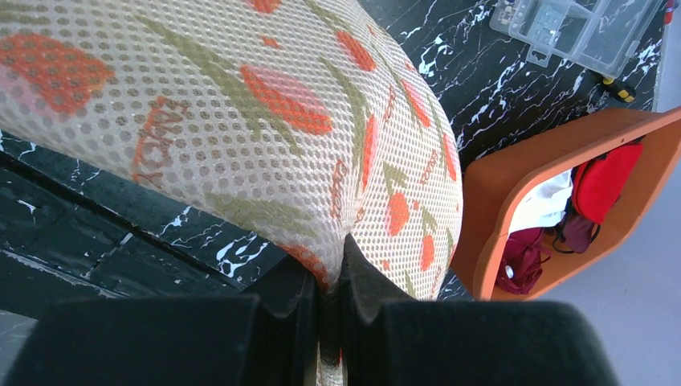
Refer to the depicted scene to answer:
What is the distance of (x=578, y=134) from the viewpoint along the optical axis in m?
0.47

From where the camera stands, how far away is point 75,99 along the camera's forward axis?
8.0 cm

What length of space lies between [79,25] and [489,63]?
1.388ft

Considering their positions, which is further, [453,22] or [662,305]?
[662,305]

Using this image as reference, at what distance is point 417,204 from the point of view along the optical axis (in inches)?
7.24

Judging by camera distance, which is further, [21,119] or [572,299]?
[572,299]

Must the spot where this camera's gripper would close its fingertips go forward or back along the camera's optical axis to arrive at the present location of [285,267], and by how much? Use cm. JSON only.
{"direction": "back", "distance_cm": 5.0}

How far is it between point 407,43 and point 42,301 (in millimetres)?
422

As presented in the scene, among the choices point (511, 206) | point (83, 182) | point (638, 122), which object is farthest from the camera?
point (638, 122)

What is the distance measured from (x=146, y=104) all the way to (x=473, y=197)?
0.45m

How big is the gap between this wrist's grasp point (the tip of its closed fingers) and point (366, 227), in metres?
0.02

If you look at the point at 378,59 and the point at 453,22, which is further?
the point at 453,22

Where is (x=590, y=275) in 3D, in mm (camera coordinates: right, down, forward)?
(509, 157, 681)

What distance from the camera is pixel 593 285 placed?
2.199 ft

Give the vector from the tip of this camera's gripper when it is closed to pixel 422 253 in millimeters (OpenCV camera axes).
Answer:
(52, 15, 46)

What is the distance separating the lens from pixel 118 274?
1.099ft

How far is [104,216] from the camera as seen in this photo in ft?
0.99

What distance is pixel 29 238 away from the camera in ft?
0.93

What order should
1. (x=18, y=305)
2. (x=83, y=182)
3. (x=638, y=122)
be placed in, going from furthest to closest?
(x=638, y=122) > (x=18, y=305) > (x=83, y=182)

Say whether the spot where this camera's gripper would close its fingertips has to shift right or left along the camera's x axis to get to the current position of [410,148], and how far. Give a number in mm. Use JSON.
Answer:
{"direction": "right", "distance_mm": 40}

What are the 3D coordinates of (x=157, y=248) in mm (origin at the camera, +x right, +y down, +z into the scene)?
(-174, 52, 341)

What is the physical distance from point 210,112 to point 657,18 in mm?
710

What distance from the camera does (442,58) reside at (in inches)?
14.74

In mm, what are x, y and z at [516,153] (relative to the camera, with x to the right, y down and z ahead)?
(245, -58, 463)

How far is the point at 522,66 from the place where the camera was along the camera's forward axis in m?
0.44

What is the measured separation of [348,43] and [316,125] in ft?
0.18

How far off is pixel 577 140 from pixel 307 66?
0.47m
